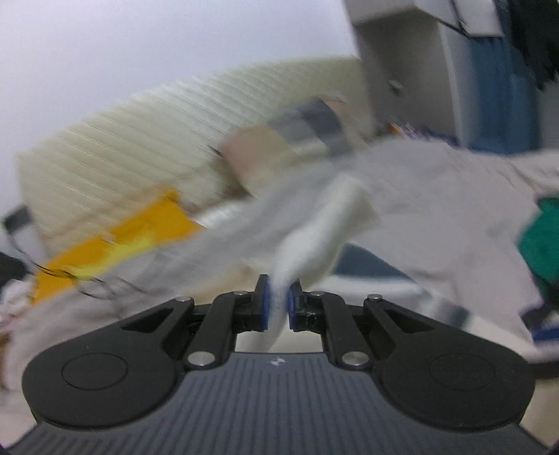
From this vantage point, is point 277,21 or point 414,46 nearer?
point 277,21

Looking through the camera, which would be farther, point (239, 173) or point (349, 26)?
point (349, 26)

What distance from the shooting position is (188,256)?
1.805 feet

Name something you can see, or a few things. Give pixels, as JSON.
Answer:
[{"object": "garment", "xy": [314, 238]}]

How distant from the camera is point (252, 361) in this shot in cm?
5.9

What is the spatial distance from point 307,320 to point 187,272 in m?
0.490

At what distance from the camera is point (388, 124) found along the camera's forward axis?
1506 millimetres

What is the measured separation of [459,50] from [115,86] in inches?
80.15

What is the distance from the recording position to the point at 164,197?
87.4 centimetres

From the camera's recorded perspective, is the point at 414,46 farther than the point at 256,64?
Yes

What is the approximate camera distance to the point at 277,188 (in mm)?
745

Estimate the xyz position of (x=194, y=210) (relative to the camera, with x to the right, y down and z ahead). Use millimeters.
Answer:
(-333, -34, 980)

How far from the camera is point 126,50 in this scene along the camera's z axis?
76.6 centimetres

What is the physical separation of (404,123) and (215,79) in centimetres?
132.8

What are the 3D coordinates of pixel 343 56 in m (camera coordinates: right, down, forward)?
(0.353, -0.915, 1.236)

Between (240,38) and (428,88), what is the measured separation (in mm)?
1226

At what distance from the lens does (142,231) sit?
2.299ft

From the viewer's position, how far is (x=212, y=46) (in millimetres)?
948
